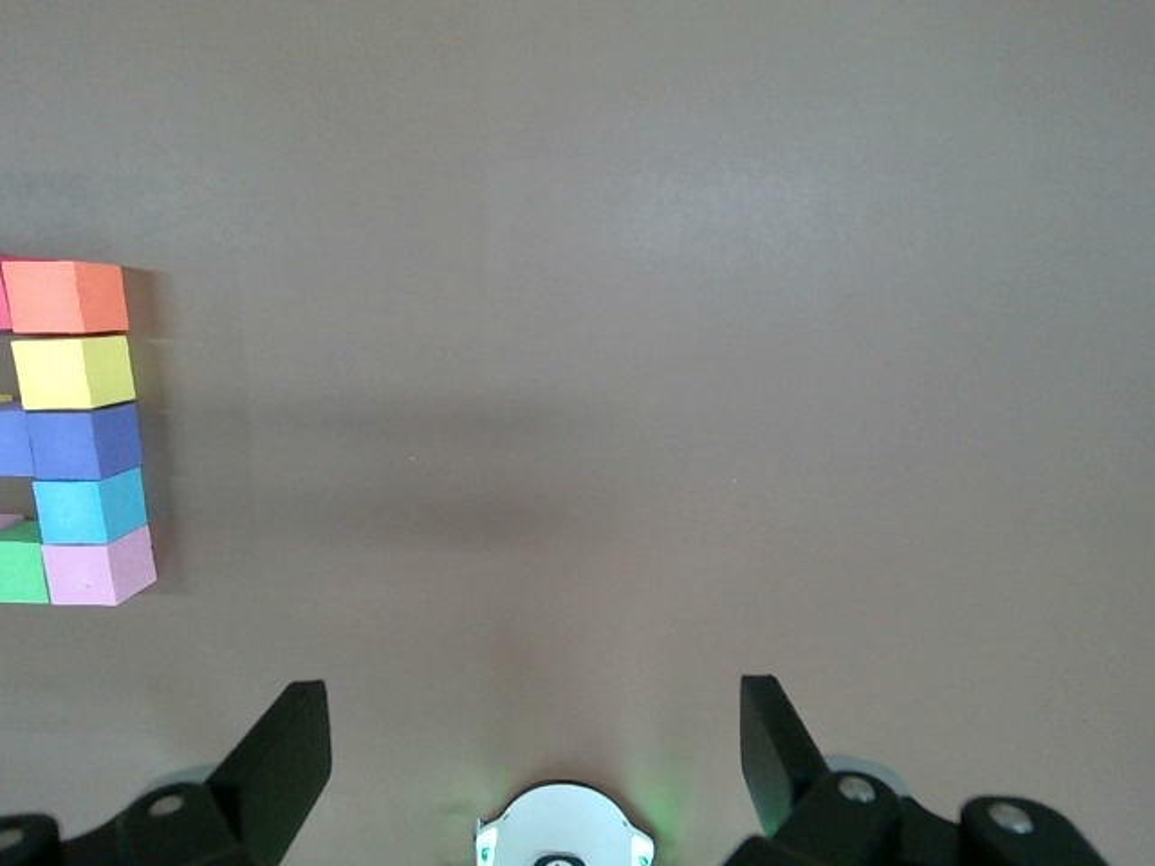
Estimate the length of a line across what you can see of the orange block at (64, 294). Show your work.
Actual size ≈ 5.9 cm
Edge pixels: (64, 262), (64, 332)
Apparent size = 332 - 262 = 70 px
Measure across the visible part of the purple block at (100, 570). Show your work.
Actual size ≈ 5.9 cm
Edge pixels: (96, 545), (107, 605)
Apparent size = √((107 - 96)² + (605 - 545)²) = 61 px
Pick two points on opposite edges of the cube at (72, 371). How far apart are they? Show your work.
Actual size ≈ 6.1 cm
Edge pixels: (71, 337), (74, 408)
Apparent size = √((74 - 71)² + (408 - 337)²) = 71 px
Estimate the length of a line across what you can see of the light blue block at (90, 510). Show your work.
Actual size ≈ 5.7 cm
Edge pixels: (87, 481), (95, 542)
Apparent size = √((95 - 87)² + (542 - 481)²) = 62 px
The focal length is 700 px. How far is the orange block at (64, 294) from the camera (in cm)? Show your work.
Distance from the camera = focal length × actual size / apparent size = 700 × 5.9 / 70 = 59.0 cm
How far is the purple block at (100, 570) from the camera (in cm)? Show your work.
Distance from the camera = focal length × actual size / apparent size = 700 × 5.9 / 61 = 67.7 cm
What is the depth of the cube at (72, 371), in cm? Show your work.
Distance from the camera = focal length × actual size / apparent size = 700 × 6.1 / 71 = 60.1 cm
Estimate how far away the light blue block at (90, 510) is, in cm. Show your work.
Distance from the camera = focal length × actual size / apparent size = 700 × 5.7 / 62 = 64.4 cm
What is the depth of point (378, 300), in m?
0.639
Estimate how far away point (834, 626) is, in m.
0.686
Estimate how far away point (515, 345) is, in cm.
64.2
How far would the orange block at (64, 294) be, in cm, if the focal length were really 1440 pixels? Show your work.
Distance from the camera = focal length × actual size / apparent size = 1440 × 5.9 / 70 = 121.4 cm
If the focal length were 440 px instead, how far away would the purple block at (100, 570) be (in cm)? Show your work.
Distance from the camera = focal length × actual size / apparent size = 440 × 5.9 / 61 = 42.6 cm
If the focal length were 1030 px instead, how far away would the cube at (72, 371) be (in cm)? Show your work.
Distance from the camera = focal length × actual size / apparent size = 1030 × 6.1 / 71 = 88.5 cm
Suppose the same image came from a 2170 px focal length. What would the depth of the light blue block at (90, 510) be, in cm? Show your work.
Distance from the camera = focal length × actual size / apparent size = 2170 × 5.7 / 62 = 199.5 cm
